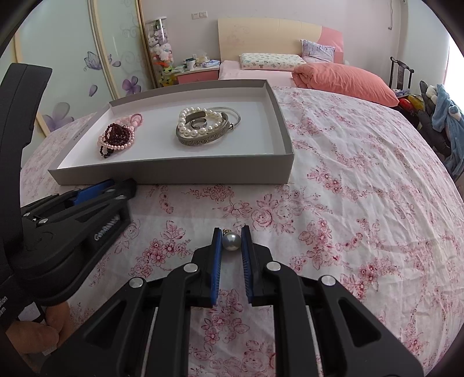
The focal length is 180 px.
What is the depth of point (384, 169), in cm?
16.1
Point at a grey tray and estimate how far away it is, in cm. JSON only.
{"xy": [174, 170], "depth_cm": 14.6}
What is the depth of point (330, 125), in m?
0.22
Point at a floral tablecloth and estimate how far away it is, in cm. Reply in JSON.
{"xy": [362, 185], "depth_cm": 14.8}
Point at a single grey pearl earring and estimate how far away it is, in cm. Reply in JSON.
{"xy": [231, 242], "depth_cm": 11.7}
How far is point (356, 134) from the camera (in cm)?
20.5
